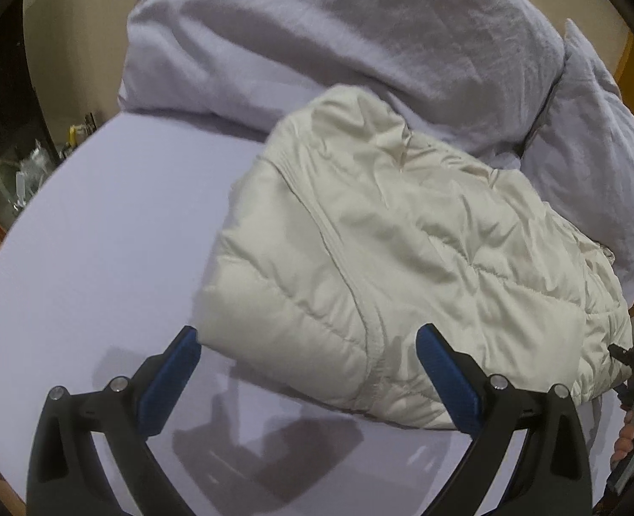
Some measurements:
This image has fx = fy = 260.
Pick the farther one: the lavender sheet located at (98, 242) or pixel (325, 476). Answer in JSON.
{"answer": "lavender sheet located at (98, 242)"}
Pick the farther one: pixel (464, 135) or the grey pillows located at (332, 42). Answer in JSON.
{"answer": "pixel (464, 135)"}
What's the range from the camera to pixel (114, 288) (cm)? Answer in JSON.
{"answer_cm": 15.3}
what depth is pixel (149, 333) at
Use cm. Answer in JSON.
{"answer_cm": 14.5}
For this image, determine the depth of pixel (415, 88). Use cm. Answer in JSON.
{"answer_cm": 21.4}
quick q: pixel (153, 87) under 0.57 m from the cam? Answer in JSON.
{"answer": true}
